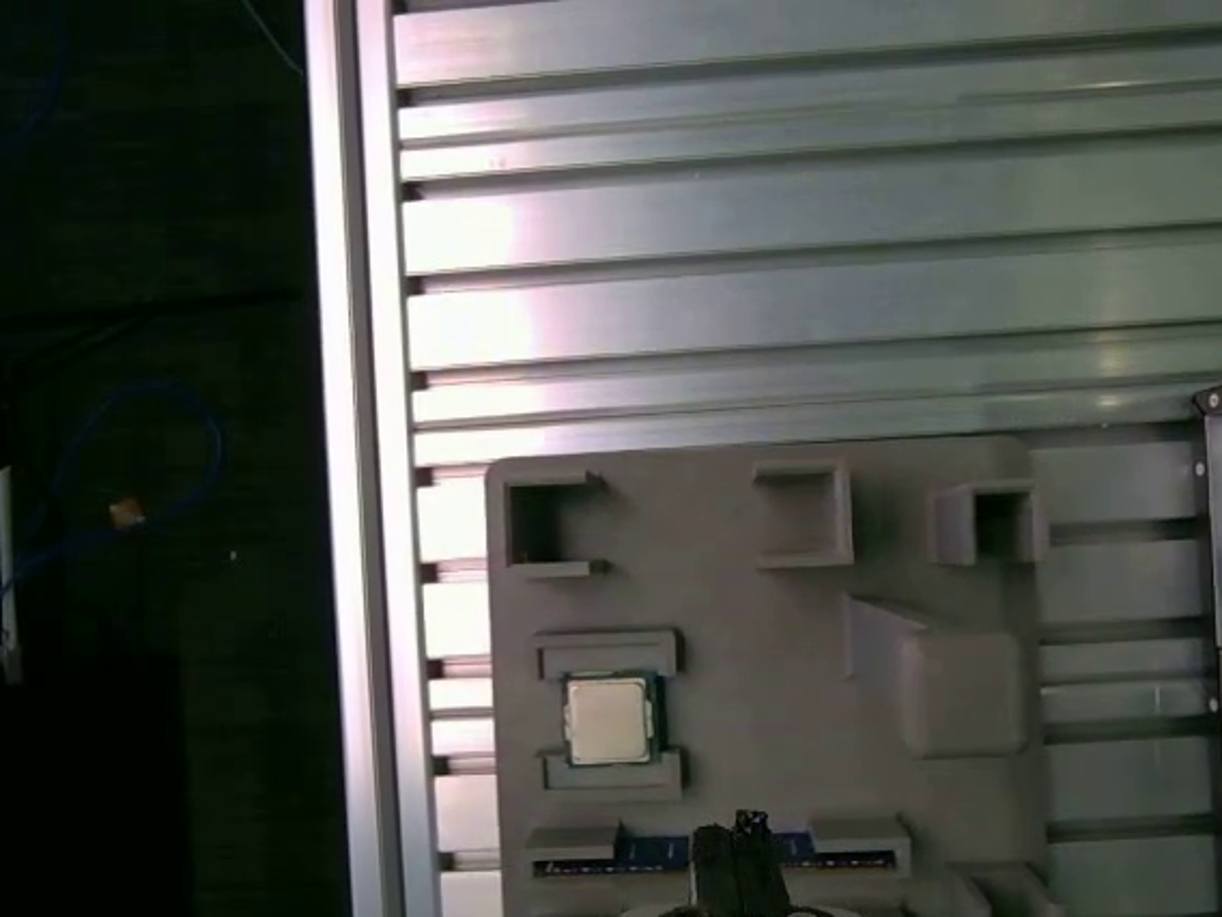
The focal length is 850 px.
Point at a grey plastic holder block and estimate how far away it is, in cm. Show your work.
Location: (564, 655)
Endpoints: (537, 656), (679, 651)
Size in the image = sqrt((679 - 537)^2 + (656 - 651)^2) = 142 px
Real size: about 5.6 cm
Distance from the camera = focal length * real size / size in the image = 850 * 5.6 / 142 = 33.5 cm
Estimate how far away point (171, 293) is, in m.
1.23
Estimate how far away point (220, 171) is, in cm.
122.2
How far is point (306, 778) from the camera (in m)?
1.21
